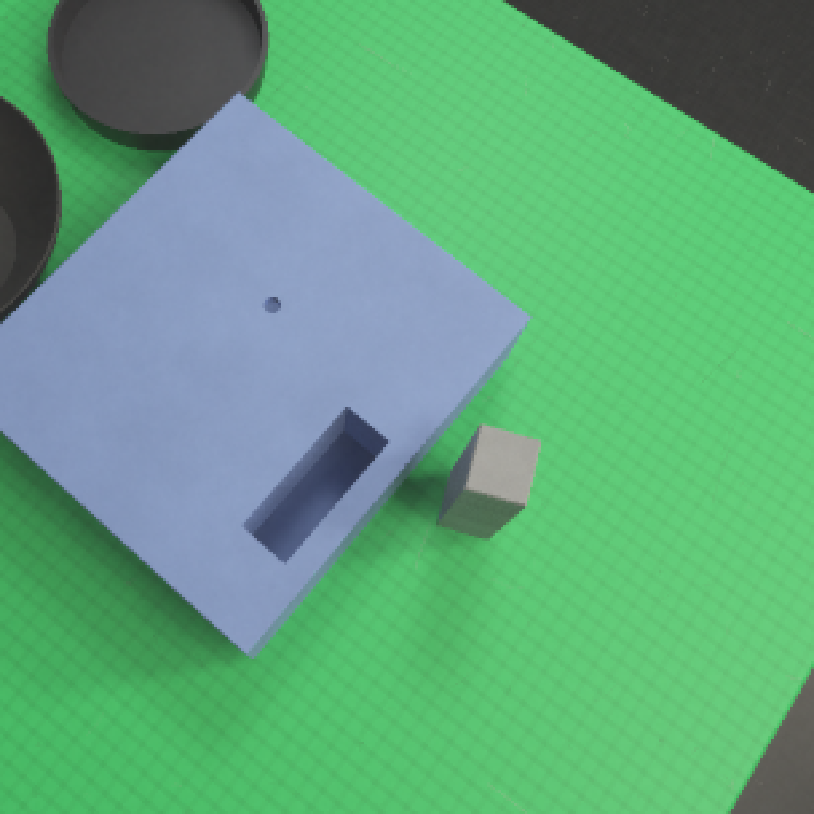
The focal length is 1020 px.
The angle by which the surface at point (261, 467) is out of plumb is 90°.
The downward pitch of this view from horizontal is 74°.
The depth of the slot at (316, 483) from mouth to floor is 5 centimetres.
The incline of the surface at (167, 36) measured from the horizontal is 0°.
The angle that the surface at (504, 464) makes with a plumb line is 90°.
